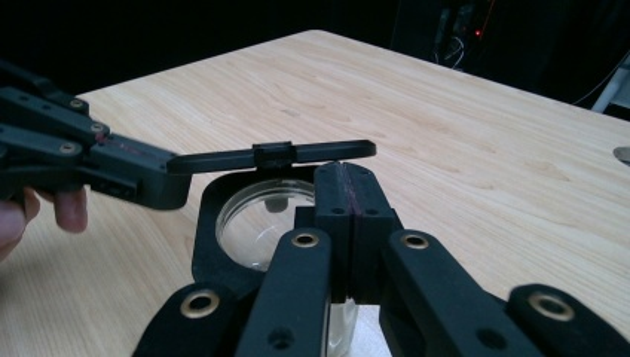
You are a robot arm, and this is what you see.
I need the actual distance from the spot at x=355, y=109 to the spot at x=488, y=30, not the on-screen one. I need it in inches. approx. 59.6 inches
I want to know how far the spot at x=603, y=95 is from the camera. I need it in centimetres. approx. 124.7 centimetres
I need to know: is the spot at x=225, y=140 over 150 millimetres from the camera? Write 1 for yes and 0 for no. 1
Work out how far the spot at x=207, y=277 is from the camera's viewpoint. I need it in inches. approx. 3.8 inches
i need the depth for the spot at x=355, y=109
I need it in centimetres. approx. 39.7 centimetres
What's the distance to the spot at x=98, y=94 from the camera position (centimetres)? approx. 42.7 centimetres
